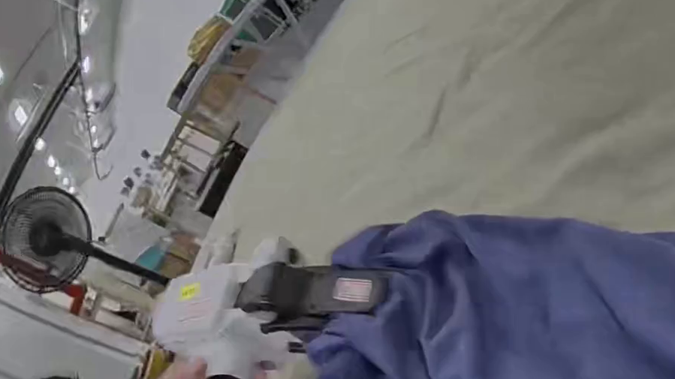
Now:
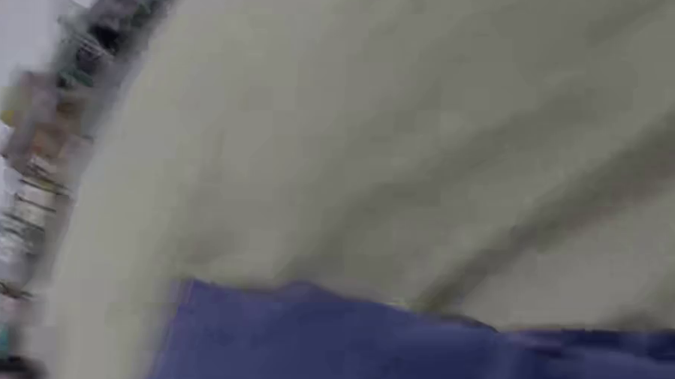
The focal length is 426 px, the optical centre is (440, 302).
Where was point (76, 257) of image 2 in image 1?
[265, 190]
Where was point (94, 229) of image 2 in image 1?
[292, 168]
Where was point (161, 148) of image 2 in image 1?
[378, 109]
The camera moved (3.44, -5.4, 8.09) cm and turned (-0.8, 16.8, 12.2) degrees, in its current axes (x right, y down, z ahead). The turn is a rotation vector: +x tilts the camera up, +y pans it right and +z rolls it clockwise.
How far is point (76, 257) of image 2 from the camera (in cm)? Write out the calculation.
Match in image 1: (265, 190)
Lens distortion: too large to triangulate
Depth by eye ≈ 57.1 cm
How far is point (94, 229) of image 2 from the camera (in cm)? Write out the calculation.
Match in image 1: (292, 168)
Lens distortion: too large to triangulate
Depth by eye ≈ 53.0 cm
